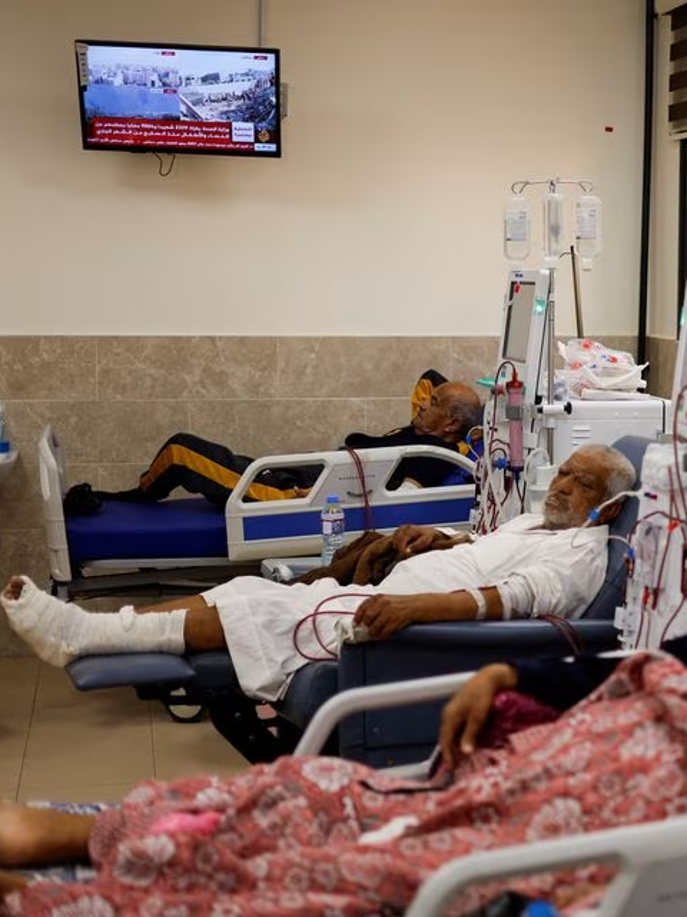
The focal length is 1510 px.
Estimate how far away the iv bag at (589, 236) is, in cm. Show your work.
Edges: (587, 192), (587, 270)
Real size: about 26.1 cm
Size in the image = 270 - 192 = 78 px
Depth = focal length * real size / size in the image = 1510 * 26.1 / 78 = 505.3 cm
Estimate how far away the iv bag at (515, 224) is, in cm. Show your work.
Edges: (517, 195), (517, 261)
Real size: about 22.8 cm
Size in the image = 261 - 195 = 66 px
Depth = focal length * real size / size in the image = 1510 * 22.8 / 66 = 521.6 cm
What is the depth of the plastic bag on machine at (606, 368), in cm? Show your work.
Edges: (555, 370), (646, 366)
Real size: about 28.4 cm
Size in the image = sqrt((646 - 555)^2 + (370 - 366)^2) = 91 px
Depth = focal length * real size / size in the image = 1510 * 28.4 / 91 = 471.3 cm
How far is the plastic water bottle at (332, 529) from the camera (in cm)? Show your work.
Edges: (331, 494), (331, 564)
Real size: about 23.5 cm
Size in the image = 564 - 494 = 70 px
Depth = focal length * real size / size in the image = 1510 * 23.5 / 70 = 506.9 cm
